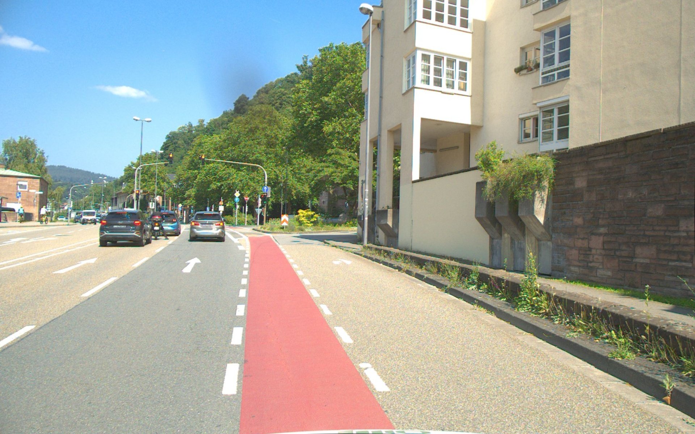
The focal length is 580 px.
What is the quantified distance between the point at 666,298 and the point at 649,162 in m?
2.70

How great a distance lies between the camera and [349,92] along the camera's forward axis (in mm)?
64556

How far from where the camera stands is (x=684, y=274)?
10.5 metres

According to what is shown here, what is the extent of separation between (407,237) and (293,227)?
20.8 m

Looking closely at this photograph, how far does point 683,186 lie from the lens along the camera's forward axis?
1064 centimetres

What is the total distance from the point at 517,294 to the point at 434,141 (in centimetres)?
2249

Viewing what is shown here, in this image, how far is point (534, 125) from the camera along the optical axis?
77.8 ft

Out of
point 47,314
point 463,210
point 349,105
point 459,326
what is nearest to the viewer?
point 459,326

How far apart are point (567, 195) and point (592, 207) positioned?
850 mm

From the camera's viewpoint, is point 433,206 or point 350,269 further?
point 433,206

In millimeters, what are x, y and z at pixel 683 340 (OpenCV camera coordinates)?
(3166, 1160, 5597)

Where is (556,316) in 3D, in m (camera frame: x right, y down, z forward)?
(2.88, 1.39, 8.28)

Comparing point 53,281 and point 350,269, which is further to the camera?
point 350,269

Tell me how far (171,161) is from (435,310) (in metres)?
46.4

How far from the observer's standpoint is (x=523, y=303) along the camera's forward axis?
9053 millimetres

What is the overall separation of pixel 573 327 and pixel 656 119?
12.5m

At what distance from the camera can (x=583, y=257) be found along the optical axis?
1334 centimetres

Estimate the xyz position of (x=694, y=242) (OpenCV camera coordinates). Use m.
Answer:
(6.05, 0.48, 10.35)

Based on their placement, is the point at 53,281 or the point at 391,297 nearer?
the point at 391,297

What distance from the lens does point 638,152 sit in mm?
11800

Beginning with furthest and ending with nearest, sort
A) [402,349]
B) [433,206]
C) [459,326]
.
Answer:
[433,206]
[459,326]
[402,349]

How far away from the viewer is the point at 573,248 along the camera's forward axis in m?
13.7

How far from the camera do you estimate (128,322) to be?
8274 mm
